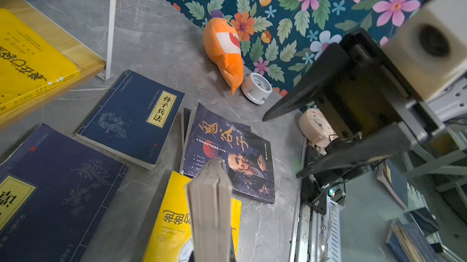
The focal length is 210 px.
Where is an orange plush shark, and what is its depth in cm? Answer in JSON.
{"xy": [220, 35], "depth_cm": 55.3}
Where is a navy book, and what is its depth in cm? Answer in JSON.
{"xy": [9, 241], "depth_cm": 22.0}
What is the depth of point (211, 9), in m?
0.716
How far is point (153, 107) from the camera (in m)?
0.407
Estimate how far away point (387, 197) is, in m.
0.690
